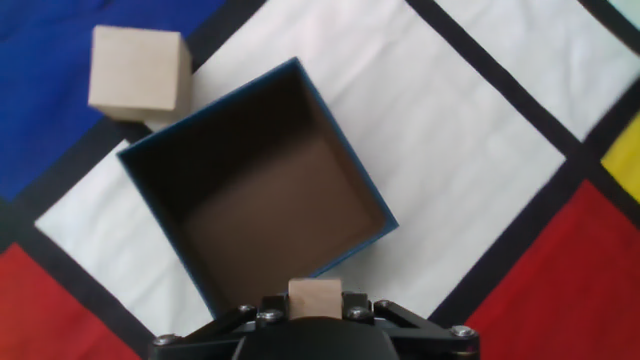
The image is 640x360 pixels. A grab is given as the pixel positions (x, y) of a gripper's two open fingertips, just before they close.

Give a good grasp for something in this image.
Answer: [[189, 94], [218, 147]]

